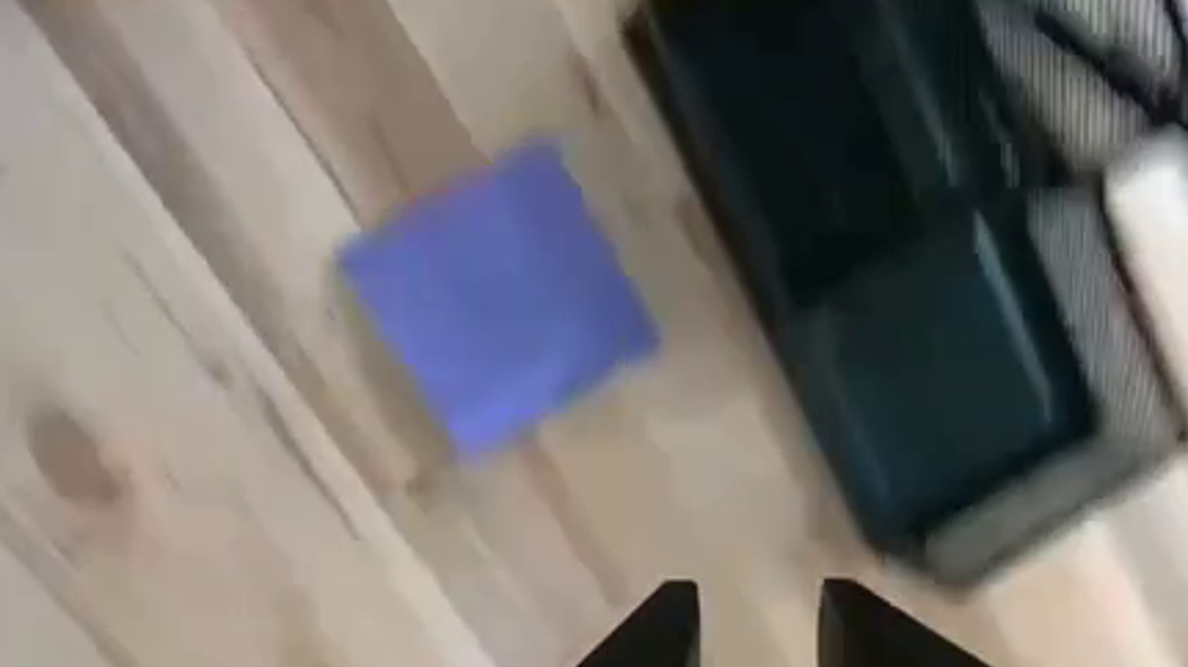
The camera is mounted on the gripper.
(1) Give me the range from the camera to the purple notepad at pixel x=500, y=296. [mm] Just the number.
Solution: 286
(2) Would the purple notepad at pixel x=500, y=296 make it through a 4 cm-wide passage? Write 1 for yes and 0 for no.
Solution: 0
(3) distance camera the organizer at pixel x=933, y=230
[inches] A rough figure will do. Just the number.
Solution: 12
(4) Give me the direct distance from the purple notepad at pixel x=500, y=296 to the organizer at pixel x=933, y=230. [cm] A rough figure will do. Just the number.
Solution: 15
